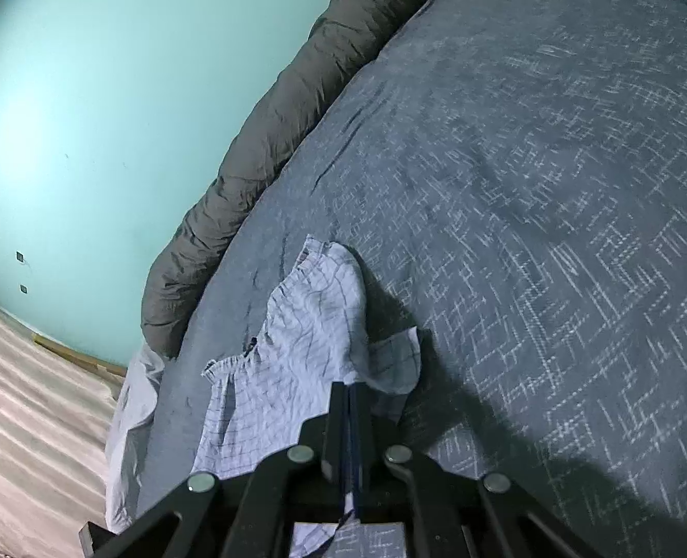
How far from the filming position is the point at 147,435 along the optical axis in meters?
0.984

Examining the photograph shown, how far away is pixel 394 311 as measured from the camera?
0.220 m

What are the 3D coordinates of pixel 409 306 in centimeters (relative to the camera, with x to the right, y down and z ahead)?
(4.4, 1.8, 21.0)

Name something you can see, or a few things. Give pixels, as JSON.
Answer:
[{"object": "mint green wall", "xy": [89, 86]}]

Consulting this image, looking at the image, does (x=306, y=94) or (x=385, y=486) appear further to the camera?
(x=306, y=94)

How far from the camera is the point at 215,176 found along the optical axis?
115.2cm

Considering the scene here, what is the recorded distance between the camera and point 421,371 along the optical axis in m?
0.175

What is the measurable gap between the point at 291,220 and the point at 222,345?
0.264 metres

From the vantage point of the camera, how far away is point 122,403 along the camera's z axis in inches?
51.92

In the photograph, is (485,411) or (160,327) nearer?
(485,411)

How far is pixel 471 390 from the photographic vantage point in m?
0.138

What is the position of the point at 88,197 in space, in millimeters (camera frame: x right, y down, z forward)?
(-1168, -413, 1077)

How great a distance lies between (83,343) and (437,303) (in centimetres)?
229.9

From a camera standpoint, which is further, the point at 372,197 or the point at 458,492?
the point at 372,197

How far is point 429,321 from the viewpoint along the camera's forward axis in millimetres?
189

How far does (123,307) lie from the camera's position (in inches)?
57.29

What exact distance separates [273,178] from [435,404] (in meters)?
0.814

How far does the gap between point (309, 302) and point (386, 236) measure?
9.0 cm
